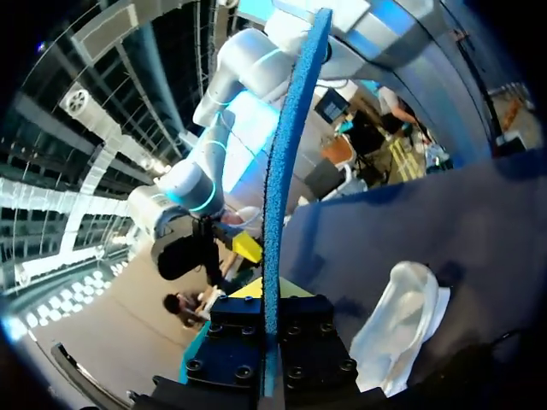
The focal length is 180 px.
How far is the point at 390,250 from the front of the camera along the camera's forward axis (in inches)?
12.76

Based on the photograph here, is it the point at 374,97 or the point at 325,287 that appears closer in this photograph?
the point at 325,287

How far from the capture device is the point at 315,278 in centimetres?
49.9

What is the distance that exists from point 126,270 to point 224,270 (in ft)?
5.061

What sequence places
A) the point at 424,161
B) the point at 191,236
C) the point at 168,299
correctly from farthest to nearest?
1. the point at 168,299
2. the point at 424,161
3. the point at 191,236

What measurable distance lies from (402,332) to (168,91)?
17.995ft

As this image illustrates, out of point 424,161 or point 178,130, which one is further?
point 178,130

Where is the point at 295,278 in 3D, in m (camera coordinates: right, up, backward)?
(0.080, -0.239, -0.593)

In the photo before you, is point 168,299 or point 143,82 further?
point 143,82

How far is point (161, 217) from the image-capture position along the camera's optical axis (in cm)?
28.3

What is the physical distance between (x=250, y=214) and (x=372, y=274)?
1.572 m

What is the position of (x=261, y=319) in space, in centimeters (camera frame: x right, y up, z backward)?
(-0.4, -4.7, -6.7)

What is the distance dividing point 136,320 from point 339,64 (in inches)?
109.59

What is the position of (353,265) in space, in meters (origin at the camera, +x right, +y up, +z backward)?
(0.201, -0.139, -0.402)

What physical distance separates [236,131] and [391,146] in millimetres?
1895

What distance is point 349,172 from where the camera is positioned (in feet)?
4.837

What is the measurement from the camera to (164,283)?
216.9 cm

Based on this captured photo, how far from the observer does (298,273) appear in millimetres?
593

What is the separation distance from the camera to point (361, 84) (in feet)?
6.702

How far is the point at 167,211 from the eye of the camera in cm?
29.1

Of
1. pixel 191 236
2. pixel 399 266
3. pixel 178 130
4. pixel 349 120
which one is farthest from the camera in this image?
pixel 178 130

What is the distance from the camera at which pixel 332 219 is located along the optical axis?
0.638 meters

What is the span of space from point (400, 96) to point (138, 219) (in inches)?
35.64
